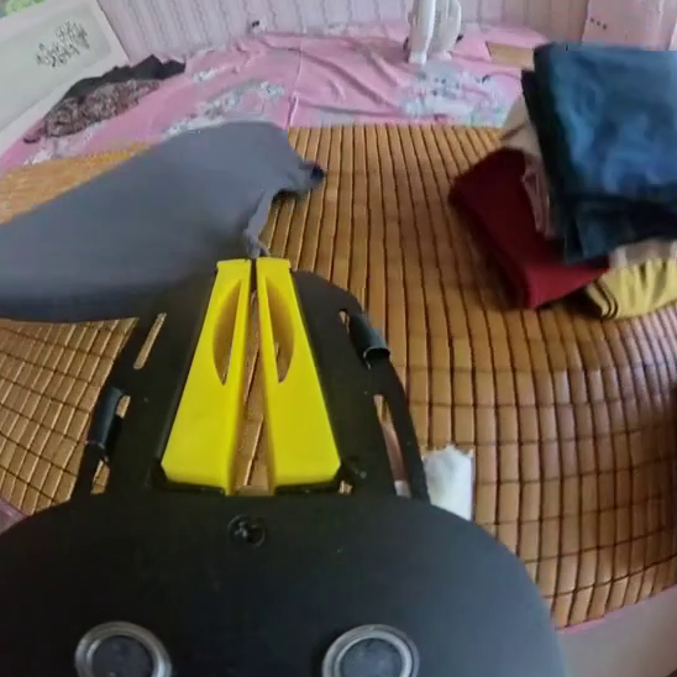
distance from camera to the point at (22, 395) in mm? ~393 millimetres
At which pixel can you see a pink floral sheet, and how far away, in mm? (347, 82), 878 millimetres
